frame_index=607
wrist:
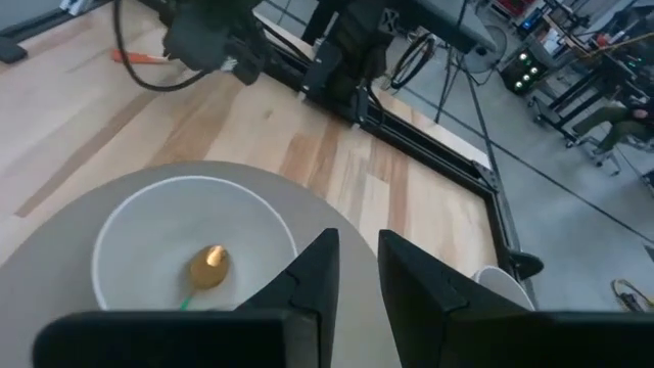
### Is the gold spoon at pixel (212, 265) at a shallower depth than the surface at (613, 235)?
Yes.

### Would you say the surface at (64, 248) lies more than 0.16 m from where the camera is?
Yes.

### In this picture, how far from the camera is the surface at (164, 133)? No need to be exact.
0.38 m.

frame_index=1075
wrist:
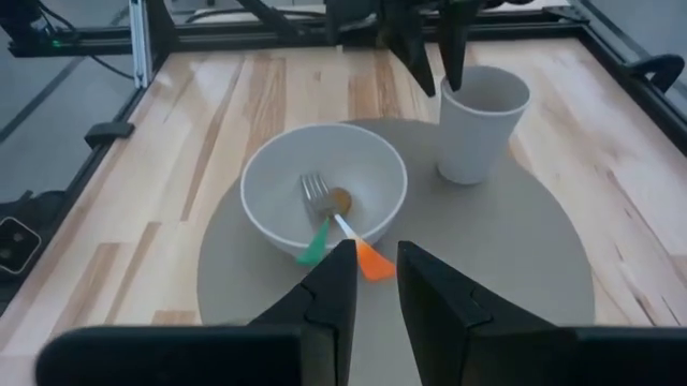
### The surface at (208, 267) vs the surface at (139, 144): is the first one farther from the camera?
No.

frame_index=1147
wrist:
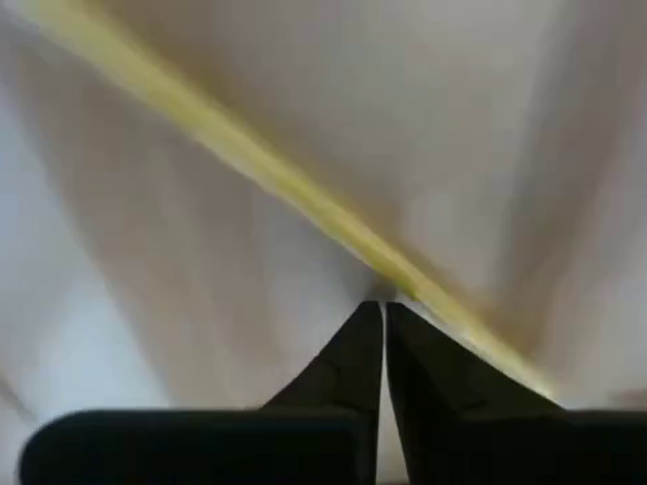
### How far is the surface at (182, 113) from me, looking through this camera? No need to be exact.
0.08 m.

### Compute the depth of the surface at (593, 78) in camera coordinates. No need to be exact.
0.07 m.

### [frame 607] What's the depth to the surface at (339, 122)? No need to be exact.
0.57 m.

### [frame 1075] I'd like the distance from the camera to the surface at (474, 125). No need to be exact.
0.32 m.

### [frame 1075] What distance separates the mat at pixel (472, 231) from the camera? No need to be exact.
0.35 m.

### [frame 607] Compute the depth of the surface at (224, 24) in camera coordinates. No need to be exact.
0.37 m.

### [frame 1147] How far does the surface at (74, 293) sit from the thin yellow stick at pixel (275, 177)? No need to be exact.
0.05 m.

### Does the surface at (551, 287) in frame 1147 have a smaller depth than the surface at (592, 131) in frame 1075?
Yes.

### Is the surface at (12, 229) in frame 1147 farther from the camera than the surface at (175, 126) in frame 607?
No.

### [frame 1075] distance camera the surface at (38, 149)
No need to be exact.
0.46 m.

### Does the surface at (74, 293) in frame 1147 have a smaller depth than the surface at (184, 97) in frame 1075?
Yes.

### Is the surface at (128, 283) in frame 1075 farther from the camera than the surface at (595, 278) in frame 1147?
Yes.

